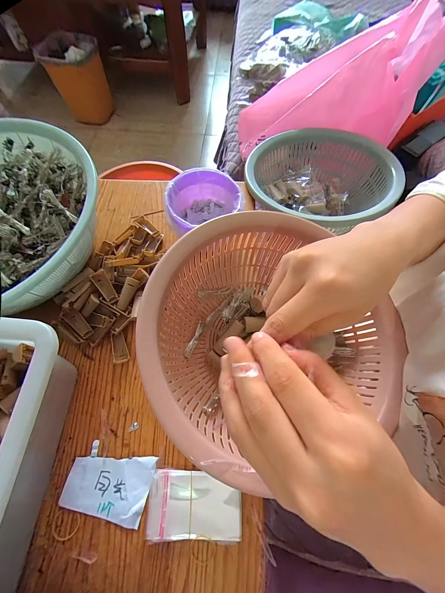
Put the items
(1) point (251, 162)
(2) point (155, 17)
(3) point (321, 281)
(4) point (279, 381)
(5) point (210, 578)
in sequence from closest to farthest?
(4) point (279, 381), (3) point (321, 281), (5) point (210, 578), (1) point (251, 162), (2) point (155, 17)

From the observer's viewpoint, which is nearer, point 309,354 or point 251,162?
point 309,354

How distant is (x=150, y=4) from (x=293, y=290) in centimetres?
166.8

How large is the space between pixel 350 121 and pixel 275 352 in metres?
0.589

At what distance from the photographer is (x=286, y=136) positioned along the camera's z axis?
0.529 meters

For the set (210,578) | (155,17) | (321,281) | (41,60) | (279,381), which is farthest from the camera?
(155,17)

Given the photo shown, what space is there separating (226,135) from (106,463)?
0.834 meters

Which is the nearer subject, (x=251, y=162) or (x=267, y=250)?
(x=267, y=250)

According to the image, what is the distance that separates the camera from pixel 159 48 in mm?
1246

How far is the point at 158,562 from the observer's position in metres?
0.266

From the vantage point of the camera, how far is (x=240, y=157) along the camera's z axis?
25.11 inches

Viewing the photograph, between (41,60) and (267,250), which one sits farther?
(41,60)

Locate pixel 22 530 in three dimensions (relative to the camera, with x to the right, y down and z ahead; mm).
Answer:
(-212, 249, 257)

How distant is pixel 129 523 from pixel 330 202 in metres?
0.624

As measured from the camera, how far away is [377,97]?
18.57 inches

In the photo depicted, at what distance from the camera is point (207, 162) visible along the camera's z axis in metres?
1.403

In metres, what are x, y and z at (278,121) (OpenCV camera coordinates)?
(0.128, -0.399, 0.551)

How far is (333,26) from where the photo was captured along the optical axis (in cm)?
64.3

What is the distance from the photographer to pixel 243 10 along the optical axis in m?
0.922

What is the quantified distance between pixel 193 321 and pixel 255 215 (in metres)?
0.160

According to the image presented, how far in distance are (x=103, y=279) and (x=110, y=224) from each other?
13.2 centimetres

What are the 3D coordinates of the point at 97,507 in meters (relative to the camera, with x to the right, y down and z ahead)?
(-0.146, 0.246, 0.284)

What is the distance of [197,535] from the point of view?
0.886ft
